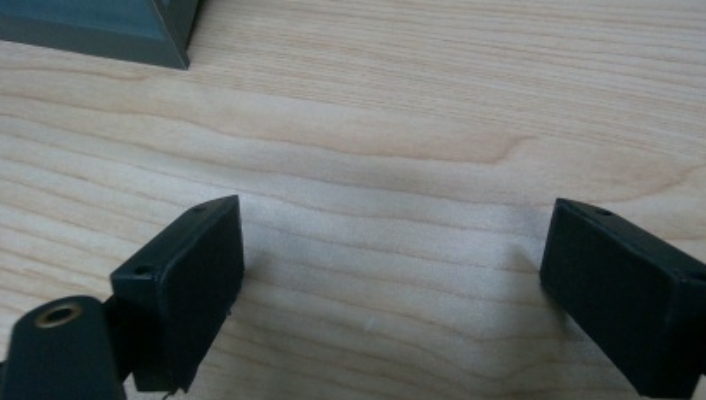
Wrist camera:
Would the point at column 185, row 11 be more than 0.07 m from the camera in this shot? yep
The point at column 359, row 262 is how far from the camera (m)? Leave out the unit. 0.104
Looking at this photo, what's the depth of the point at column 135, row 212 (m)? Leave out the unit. 0.111
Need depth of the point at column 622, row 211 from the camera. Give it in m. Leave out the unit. 0.110
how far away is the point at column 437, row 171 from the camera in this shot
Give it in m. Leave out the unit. 0.117
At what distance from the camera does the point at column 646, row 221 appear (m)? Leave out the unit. 0.109
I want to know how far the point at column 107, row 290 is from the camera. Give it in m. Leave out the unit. 0.100
